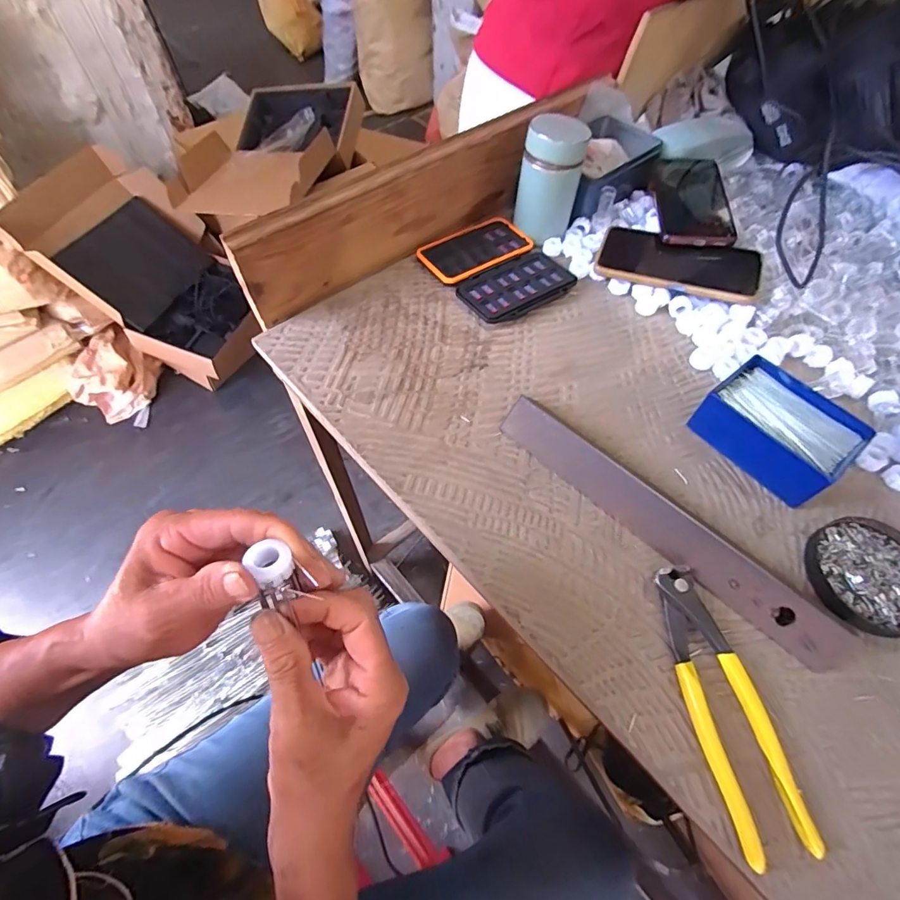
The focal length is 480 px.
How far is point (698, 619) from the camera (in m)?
0.301
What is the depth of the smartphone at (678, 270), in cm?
51.9
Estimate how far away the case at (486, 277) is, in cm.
54.1
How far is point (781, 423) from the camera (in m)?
0.389
